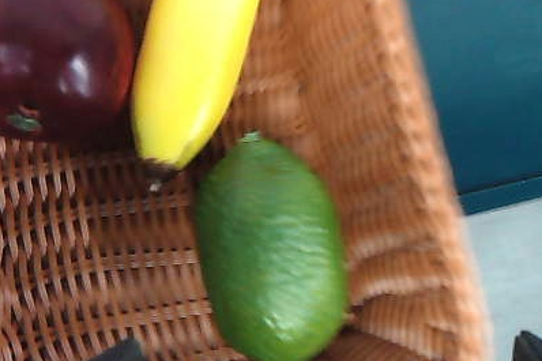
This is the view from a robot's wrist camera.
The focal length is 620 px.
The banana, as compared with the dark maroon fruit at <34, 48>, is found further to the right in the image.
For the dull green avocado to get to the dark maroon fruit at <34, 48>, it must be dragged across the image to the left.
Compared with the dull green avocado, the wicker basket at <416, 149> sits to the right in the photo.
Vertical direction in the photo, the dull green avocado to the banana: up.
The way the wicker basket at <416, 149> must go, vertically in the frame, to land at the dull green avocado is down.
